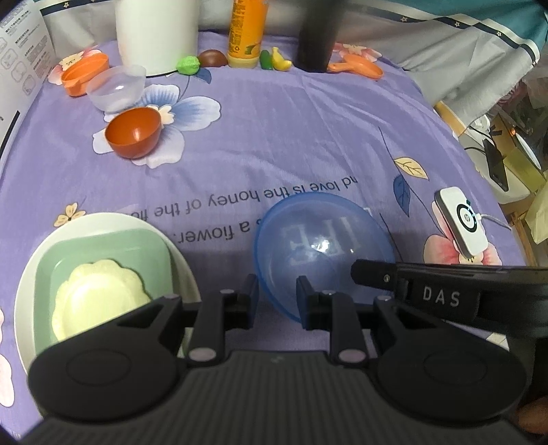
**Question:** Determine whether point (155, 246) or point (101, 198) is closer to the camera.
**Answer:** point (155, 246)

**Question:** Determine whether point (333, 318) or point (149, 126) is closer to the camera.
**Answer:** point (333, 318)

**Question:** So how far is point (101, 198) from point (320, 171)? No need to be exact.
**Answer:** roughly 10 in

